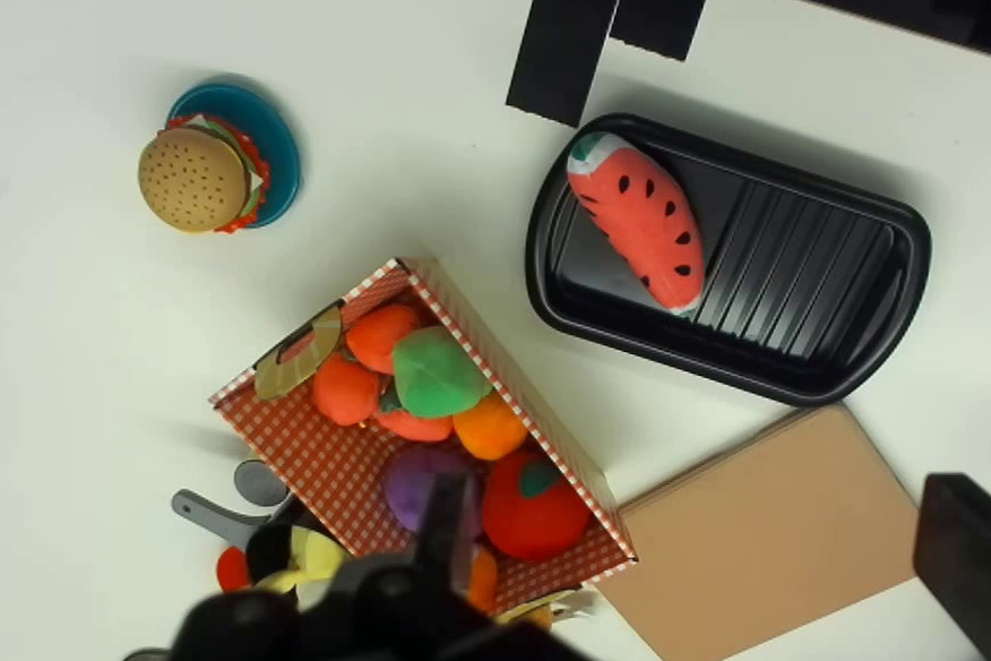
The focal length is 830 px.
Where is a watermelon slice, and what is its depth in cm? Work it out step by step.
Position in the image: (625, 189)
Endpoints: (611, 242), (681, 189)
Apparent size = √((681 − 611)² + (242 − 189)²) = 88 px
Actual size ≈ 5.4 cm
Depth = focal length × actual size / apparent size = 830 × 5.4 / 88 = 50.9 cm
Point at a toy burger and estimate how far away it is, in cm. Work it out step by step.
Position in the image: (217, 161)
Endpoints: (218, 84), (218, 231)
Apparent size = 231 − 84 = 147 px
Actual size ≈ 9.9 cm
Depth = focal length × actual size / apparent size = 830 × 9.9 / 147 = 55.9 cm
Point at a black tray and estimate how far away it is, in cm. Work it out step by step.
Position in the image: (816, 248)
Endpoints: (688, 370), (758, 157)
Apparent size = √((758 − 688)² + (370 − 157)²) = 224 px
Actual size ≈ 15.0 cm
Depth = focal length × actual size / apparent size = 830 × 15.0 / 224 = 55.6 cm
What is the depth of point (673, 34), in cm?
50.7
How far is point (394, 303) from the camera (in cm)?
59.0
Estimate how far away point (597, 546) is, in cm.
60.7
